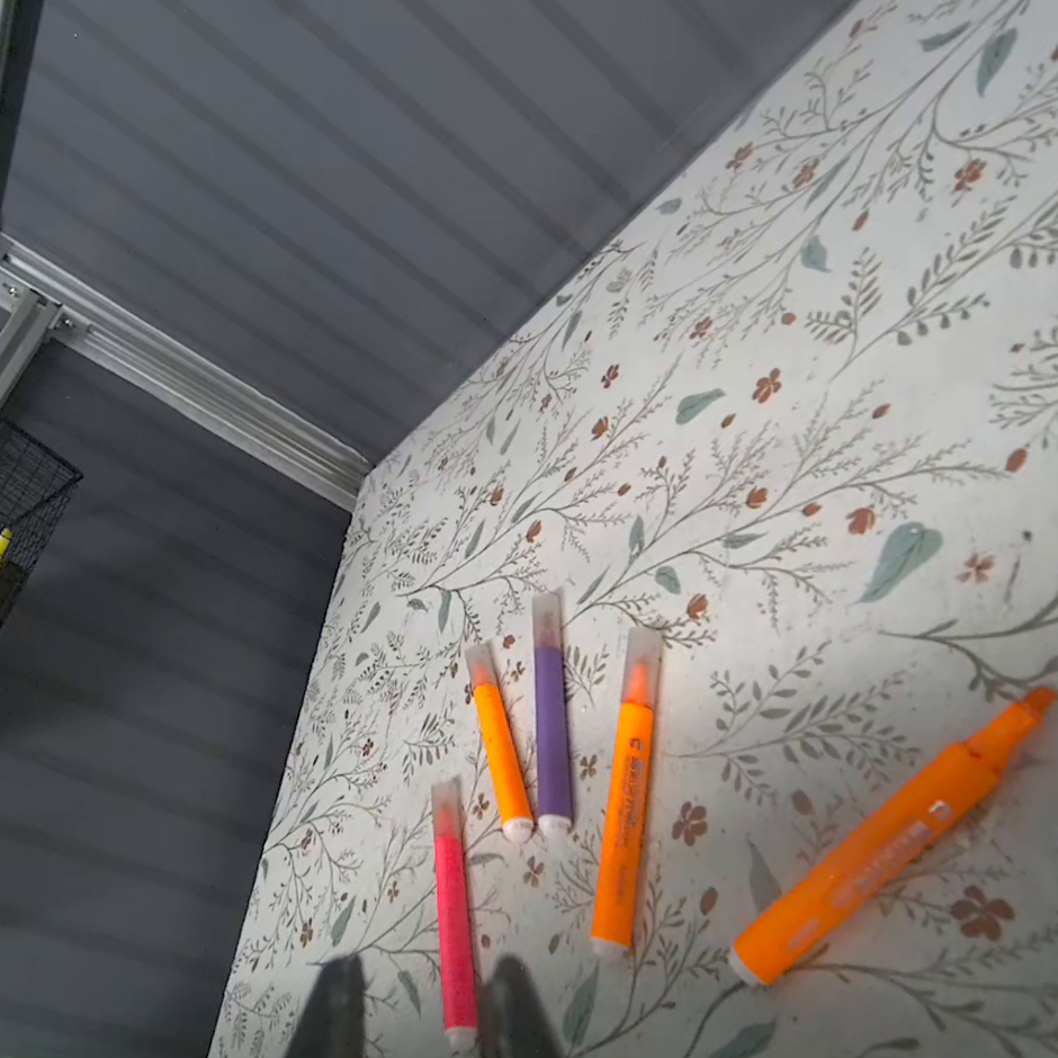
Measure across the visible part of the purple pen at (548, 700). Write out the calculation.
Physical size ≈ 13.2 cm
Opposite edges: (541, 594), (557, 835)
Apparent size = √((557 - 541)² + (835 - 594)²) = 242 px
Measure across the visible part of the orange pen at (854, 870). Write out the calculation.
Physical size ≈ 12.2 cm
Opposite edges: (738, 974), (1054, 694)
Apparent size = √((1054 - 738)² + (974 - 694)²) = 422 px
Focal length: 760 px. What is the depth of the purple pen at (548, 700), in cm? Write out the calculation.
Depth = focal length · physical size / apparent size = 760 · 13.2 / 242 = 41.5 cm
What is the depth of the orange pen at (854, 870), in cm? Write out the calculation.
Depth = focal length · physical size / apparent size = 760 · 12.2 / 422 = 22.0 cm
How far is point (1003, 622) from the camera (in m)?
0.235
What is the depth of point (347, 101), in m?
0.585
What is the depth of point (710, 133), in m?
0.553
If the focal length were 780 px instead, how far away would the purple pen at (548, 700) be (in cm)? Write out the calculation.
Depth = focal length · physical size / apparent size = 780 · 13.2 / 242 = 42.5 cm
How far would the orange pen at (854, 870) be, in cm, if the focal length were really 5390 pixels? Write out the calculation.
Depth = focal length · physical size / apparent size = 5390 · 12.2 / 422 = 155.8 cm
